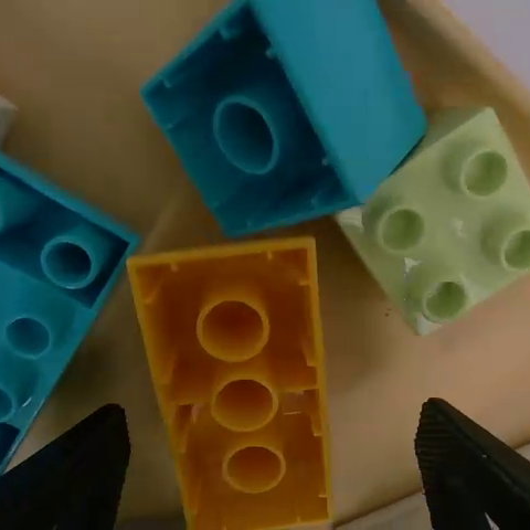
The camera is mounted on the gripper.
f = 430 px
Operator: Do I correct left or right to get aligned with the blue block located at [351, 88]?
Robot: right
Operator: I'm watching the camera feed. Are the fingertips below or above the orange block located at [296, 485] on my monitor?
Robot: above
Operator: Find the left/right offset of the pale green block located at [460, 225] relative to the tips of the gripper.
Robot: 3.3 cm to the right
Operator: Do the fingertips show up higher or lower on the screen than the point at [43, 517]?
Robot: higher
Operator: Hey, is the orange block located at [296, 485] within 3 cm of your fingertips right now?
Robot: yes
